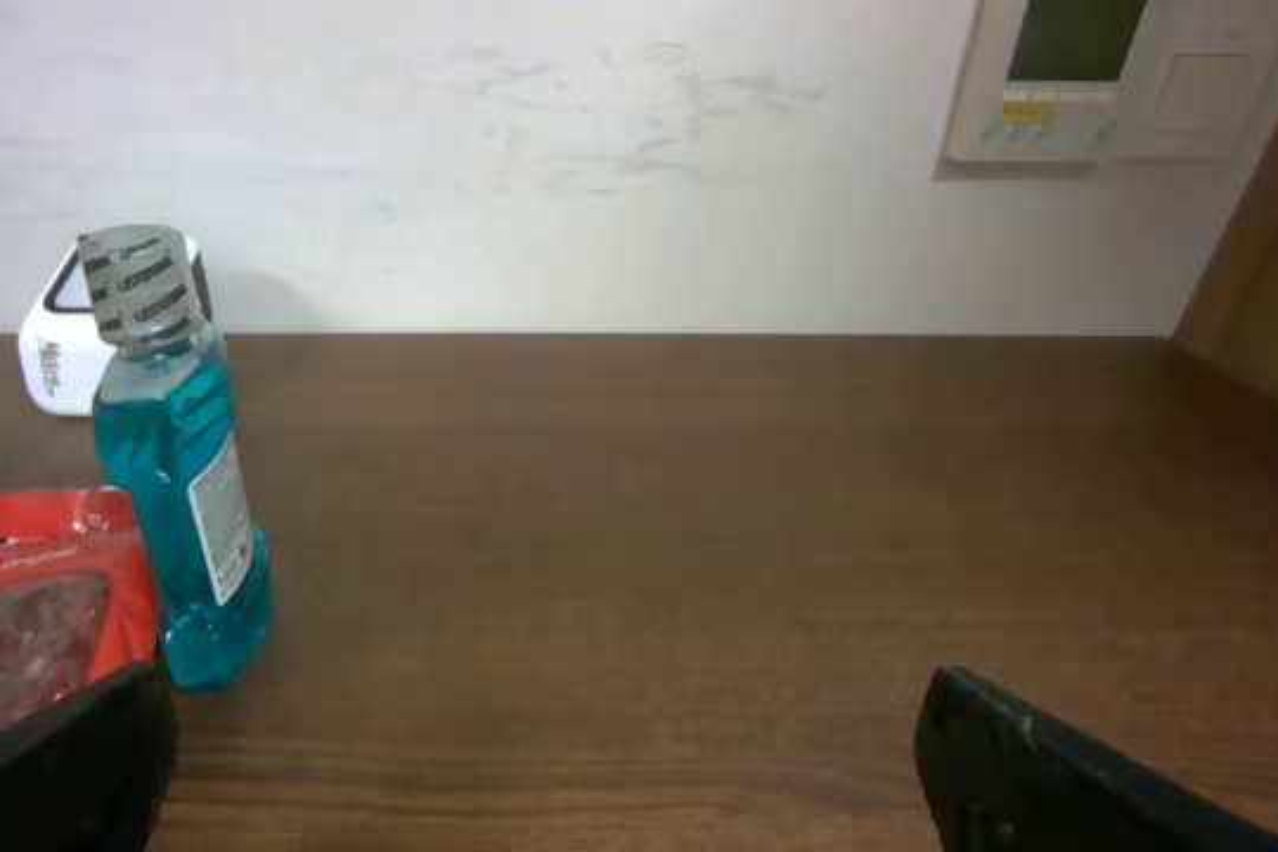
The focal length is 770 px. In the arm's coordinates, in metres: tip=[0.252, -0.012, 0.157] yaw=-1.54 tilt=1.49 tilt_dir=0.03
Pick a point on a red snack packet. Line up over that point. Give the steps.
Red snack packet: pixel (46, 616)
Going straight down, the gripper lands: below the picture
Gap right in the picture ≈ -0.187 m
Gap up in the picture ≈ 0.151 m
Picture right, in the arm's axes = (cos(yaw), sin(yaw)) = (cos(-1.54), sin(-1.54)) = (0.031, -1.000)
Picture up, in the arm's axes = (-sin(yaw), cos(yaw)) = (1.000, 0.031)
Move = gap right × picture right + gap up × picture up = -0.187 × (0.031, -1.000) + 0.151 × (1.000, 0.031) = (0.145, 0.192) m
Goal = tip + move = (0.252, -0.012) + (0.145, 0.192) = (0.397, 0.180) m
Length of the move = √(0.145² + 0.192²) = 0.241 m
Lined up before the move (within 0.02 m)? 0.241 ≥ 0.02, so no
